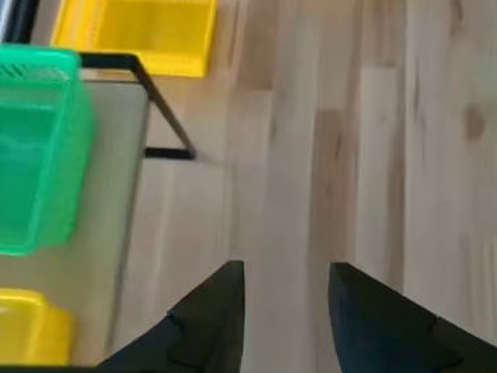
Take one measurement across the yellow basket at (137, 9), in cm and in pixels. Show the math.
Actual size ≈ 16.2 cm
Edges: (60, 8), (213, 21)
Size in pixels = √((213 − 60)² + (21 − 8)²) = 154 px
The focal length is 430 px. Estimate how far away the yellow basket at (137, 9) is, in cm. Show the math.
Depth = focal length × actual size ÷ size in pixels = 430 × 16.2 ÷ 154 = 45.2 cm
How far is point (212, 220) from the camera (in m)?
0.416
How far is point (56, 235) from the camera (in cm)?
24.4
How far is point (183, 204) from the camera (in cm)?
42.2
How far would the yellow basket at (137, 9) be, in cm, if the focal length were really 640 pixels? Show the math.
Depth = focal length × actual size ÷ size in pixels = 640 × 16.2 ÷ 154 = 67.3 cm
